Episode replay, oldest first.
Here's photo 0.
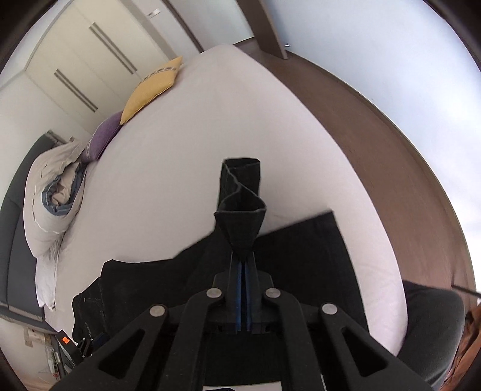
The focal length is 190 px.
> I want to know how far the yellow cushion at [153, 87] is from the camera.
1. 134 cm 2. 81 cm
2
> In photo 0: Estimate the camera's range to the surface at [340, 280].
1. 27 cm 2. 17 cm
2
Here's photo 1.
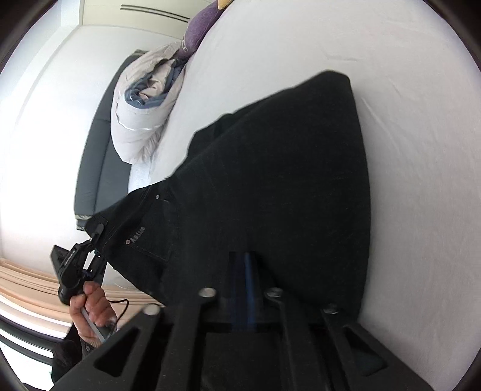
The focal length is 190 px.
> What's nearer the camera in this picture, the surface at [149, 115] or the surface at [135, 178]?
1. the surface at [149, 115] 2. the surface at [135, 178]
1
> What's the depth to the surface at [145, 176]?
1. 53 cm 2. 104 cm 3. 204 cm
2
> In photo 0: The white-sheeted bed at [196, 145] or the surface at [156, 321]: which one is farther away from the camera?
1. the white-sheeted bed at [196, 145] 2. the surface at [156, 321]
1
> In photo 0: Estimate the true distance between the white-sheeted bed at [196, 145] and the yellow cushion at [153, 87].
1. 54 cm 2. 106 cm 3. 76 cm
3
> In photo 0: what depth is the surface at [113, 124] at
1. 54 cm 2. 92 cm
2
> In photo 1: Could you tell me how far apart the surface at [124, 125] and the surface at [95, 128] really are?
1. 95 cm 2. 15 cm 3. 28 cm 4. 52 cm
1
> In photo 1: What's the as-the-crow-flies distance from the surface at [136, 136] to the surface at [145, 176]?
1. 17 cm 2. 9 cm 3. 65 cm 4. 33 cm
4
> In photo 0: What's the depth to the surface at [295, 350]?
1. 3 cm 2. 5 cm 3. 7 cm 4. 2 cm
2
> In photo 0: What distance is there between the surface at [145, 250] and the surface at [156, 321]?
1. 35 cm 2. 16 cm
1
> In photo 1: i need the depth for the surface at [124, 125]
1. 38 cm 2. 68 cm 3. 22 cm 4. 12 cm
2
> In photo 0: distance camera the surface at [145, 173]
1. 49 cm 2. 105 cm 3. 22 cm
1
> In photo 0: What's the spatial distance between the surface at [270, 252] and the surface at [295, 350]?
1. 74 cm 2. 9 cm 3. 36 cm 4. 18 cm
4
